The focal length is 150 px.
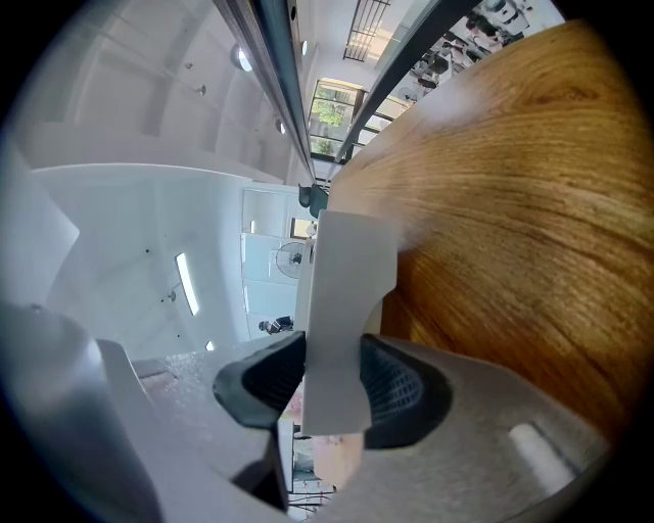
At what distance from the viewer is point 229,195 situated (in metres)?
2.63

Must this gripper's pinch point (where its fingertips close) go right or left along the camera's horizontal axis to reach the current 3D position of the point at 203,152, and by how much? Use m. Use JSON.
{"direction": "left", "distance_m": 1.345}

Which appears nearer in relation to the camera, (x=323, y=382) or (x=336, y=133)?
(x=323, y=382)

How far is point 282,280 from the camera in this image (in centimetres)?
342.3

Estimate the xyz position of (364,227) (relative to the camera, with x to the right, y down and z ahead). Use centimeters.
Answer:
(2.4, -2.3, 10.5)

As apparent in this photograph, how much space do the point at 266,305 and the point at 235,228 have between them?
204.1 cm

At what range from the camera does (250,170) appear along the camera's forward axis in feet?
7.80

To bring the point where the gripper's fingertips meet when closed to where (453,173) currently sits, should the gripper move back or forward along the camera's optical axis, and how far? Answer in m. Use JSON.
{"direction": "back", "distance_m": 0.034}

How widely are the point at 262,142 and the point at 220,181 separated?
3.19 metres

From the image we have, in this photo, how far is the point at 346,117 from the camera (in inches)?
181.73

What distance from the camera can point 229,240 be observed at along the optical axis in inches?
118.13

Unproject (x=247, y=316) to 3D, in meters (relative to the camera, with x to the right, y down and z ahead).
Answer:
(-2.260, 1.560, 3.834)

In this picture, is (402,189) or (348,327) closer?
(348,327)

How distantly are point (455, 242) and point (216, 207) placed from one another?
3719mm

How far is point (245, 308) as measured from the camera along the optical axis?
3.73 meters

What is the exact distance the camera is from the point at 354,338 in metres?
0.10

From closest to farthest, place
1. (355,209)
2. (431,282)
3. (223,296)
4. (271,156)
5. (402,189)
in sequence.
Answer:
(431,282) < (402,189) < (355,209) < (223,296) < (271,156)

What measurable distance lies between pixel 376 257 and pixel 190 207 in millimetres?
3793

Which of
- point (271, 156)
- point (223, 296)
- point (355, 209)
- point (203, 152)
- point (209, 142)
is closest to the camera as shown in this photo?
point (355, 209)

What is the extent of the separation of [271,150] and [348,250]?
620.9 centimetres

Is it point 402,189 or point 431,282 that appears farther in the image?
point 402,189

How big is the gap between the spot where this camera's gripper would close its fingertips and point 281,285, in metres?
3.59

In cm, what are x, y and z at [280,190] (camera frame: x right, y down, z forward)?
(-93.6, -132.3, 272.3)

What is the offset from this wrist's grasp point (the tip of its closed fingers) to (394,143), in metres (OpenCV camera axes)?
(0.082, -0.187, 0.039)

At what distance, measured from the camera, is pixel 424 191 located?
3.94 inches

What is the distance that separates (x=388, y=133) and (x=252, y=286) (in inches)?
154.29

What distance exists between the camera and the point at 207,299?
3.25 m
